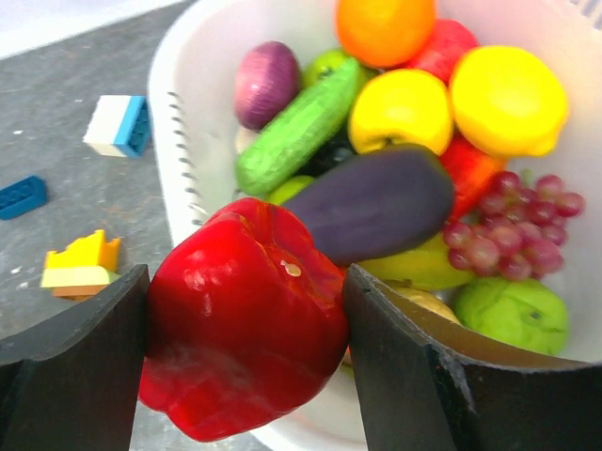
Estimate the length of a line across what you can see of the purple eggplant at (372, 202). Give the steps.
Physical size ~ 6.8 cm
Edge pixels: (347, 161), (402, 251)
Apparent size = sqrt((402 - 347)**2 + (251 - 161)**2) = 105 px
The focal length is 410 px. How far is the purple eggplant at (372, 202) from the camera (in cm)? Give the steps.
Distance from the camera = focal length * physical size / apparent size = 410 * 6.8 / 105 = 26.6 cm
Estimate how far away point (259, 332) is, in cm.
12.0
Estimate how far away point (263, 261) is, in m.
0.122
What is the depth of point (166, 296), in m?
0.126
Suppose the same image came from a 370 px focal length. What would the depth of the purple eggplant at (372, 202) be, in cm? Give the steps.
Distance from the camera = focal length * physical size / apparent size = 370 * 6.8 / 105 = 24.0 cm
